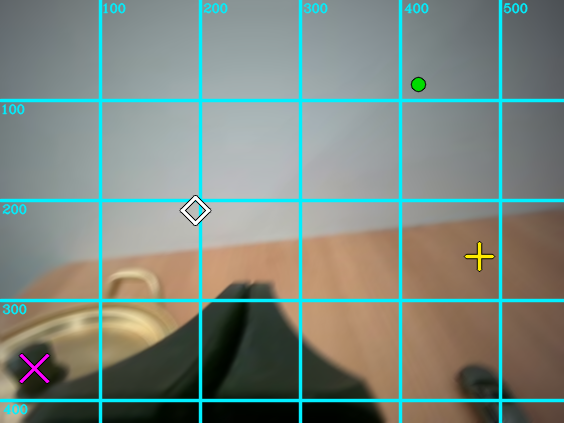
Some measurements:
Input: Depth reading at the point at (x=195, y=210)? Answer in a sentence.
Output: The point at (x=195, y=210) sits 49.1 centimetres from the camera.
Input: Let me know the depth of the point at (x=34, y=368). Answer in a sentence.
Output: The point at (x=34, y=368) has a depth from the camera of 19.6 centimetres.
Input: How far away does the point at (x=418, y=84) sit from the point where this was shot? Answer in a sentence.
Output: The point at (x=418, y=84) appears at a camera distance of 43.6 centimetres.
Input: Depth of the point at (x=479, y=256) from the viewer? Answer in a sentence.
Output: The picture puts the point at (x=479, y=256) at a depth of 41.8 centimetres.
